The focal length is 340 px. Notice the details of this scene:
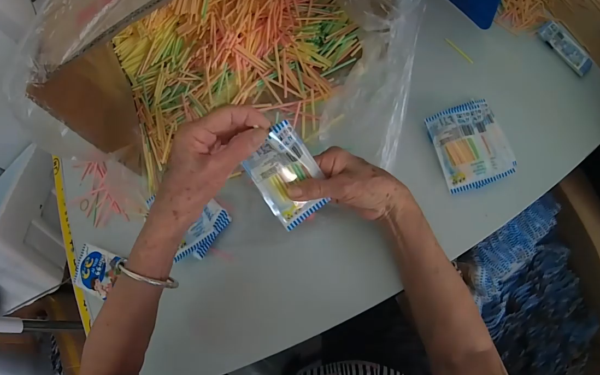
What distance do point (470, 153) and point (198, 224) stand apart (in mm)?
355

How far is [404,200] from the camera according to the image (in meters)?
0.329

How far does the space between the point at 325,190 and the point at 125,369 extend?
273mm

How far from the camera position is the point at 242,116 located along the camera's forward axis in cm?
28.1

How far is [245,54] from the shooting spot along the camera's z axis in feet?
1.515

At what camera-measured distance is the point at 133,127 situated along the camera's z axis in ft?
1.413

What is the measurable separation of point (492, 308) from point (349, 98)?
45.3 centimetres

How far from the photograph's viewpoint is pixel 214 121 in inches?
10.65

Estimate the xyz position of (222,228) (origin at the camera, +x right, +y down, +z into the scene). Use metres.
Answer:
(-0.096, 0.051, 0.408)

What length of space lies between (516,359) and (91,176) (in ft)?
2.785

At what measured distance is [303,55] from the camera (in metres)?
0.458

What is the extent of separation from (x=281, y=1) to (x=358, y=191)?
1.083 feet

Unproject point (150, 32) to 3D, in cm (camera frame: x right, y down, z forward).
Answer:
(-23.7, -26.6, 47.6)

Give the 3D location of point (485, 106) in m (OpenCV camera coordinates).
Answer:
(0.263, -0.117, 0.411)

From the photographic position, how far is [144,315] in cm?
27.2

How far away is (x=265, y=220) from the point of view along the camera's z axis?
405mm

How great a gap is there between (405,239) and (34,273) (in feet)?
2.501

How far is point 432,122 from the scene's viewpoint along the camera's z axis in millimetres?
404
